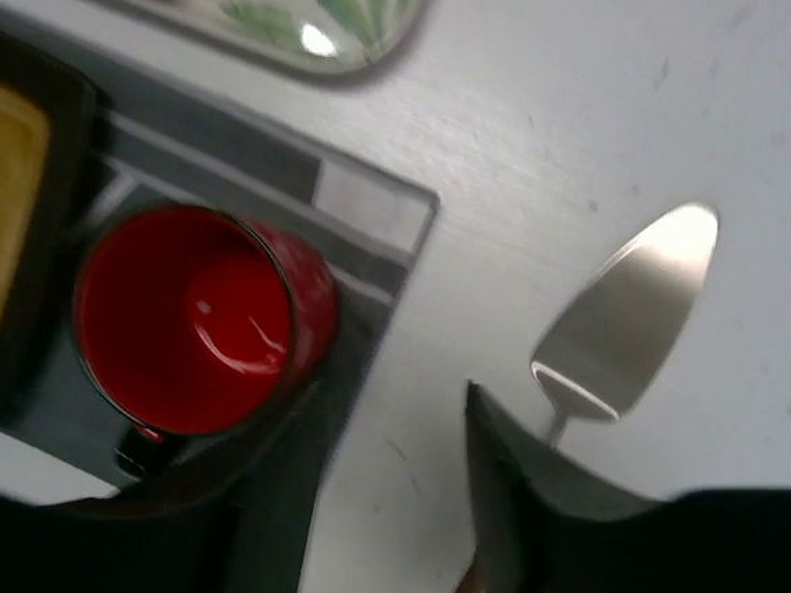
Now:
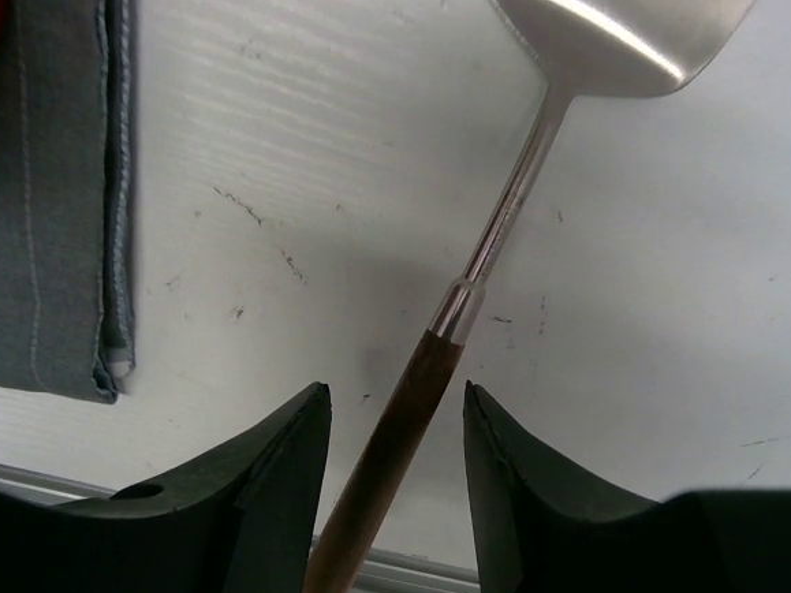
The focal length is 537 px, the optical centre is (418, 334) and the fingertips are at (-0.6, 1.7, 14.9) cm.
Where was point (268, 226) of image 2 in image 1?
[407, 462]
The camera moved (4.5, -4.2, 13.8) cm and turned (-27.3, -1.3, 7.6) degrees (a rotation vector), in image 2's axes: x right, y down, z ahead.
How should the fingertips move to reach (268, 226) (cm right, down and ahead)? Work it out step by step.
Same point in image 1: (407, 462)
Lens distortion: small
With the camera's turn undone = (407, 462) rotated by (27.3, 1.3, -7.6) degrees = (419, 201)
Parallax in x = 419 - 268 = 151 px
Pixels from centre = 419 - 418 = 1 px
Depth = (focal length * move right - pixels from centre * move ahead) / parallax = (537 * 4.5 - 1 * 13.8) / 151 = (2416.5 - 13.8) / 151 = 2402.7 / 151 = 15.9 cm
Right of the camera = (x - centre x) * depth / focal length = (268 - 418) * 15.9 / 537 = -4.4 cm
Down from the camera = (y - centre y) * depth / focal length = (226 - 334) * 15.9 / 537 = -3.2 cm
Offset = (right, down, depth) - fingertips = (-4.4, -3.2, 15.9) - (-0.6, 1.7, 14.9) = (-3.8, -4.9, 1.0) cm
Would closing now pinch that exact spot? no
